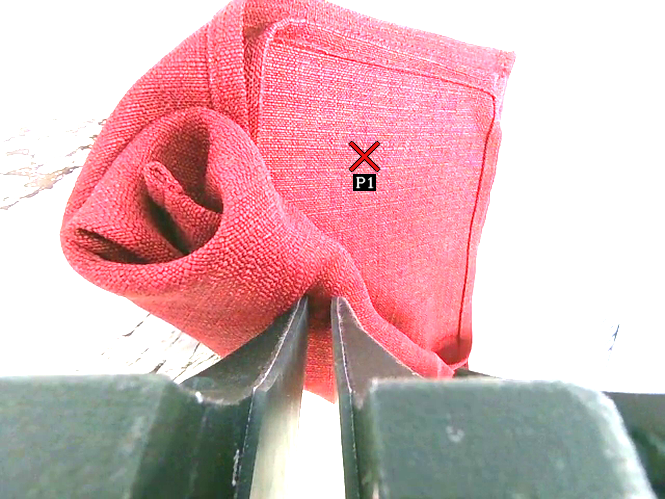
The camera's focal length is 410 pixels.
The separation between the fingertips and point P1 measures 65 millimeters.
